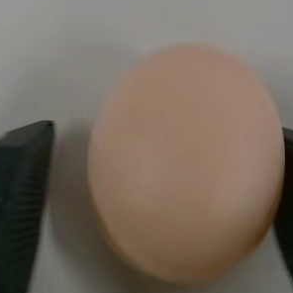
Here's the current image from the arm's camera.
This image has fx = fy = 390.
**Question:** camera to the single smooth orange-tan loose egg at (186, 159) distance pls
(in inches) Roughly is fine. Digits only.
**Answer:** 3

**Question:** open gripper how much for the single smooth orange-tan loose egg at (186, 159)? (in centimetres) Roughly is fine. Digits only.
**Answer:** 4

